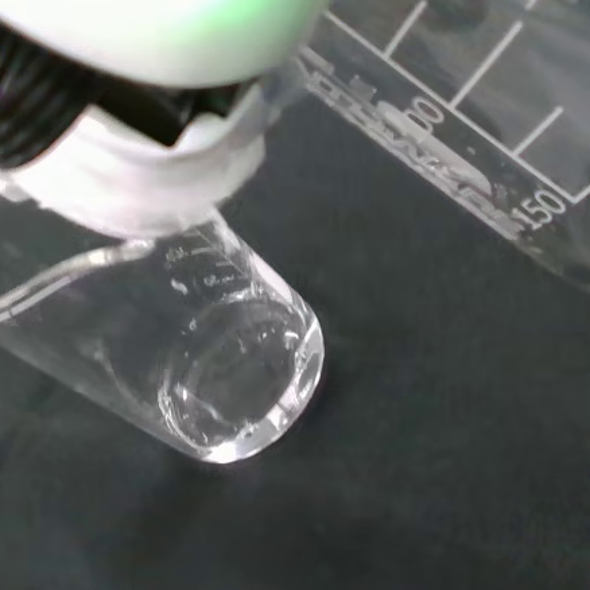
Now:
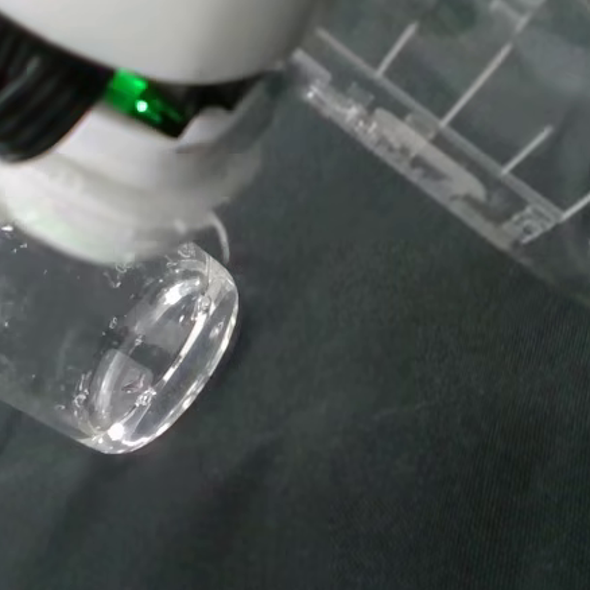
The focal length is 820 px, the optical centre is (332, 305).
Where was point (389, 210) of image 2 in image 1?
[483, 317]
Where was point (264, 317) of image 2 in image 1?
[353, 376]
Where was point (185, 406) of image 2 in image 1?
[274, 439]
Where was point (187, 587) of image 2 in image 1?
out of view
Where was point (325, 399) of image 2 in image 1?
[423, 494]
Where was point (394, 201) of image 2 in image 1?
[487, 309]
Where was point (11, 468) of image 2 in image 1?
[71, 423]
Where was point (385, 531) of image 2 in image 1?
out of view
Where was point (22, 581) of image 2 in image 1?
[109, 554]
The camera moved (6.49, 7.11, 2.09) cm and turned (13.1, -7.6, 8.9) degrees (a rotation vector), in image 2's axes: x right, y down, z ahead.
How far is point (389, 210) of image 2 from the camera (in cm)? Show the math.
In image 1: (483, 317)
Lens distortion: small
With the camera's turn undone = (483, 317) rotated by (-13.1, 7.6, -8.9) degrees = (620, 478)
Disparity in y = 478 - 210 = 268 px
Pixels from centre = 478 - 305 = 173 px
Depth = (focal length * move down - pixels from centre * move ahead) / disparity = (820 * 7.11 - 173 * 2.09) / 268 = (5830.2 - 361.57) / 268 = 5468.63 / 268 = 20.4 cm
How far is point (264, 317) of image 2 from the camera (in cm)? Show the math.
In image 1: (353, 376)
Lens distortion: small
With the camera's turn undone = (353, 376) rotated by (-13.1, 7.6, -8.9) degrees = (493, 561)
Disparity in y = 561 - 317 = 244 px
Pixels from centre = 561 - 305 = 256 px
Depth = (focal length * move down - pixels from centre * move ahead) / disparity = (820 * 7.11 - 256 * 2.09) / 244 = (5830.2 - 535.04) / 244 = 5295.16 / 244 = 21.7 cm
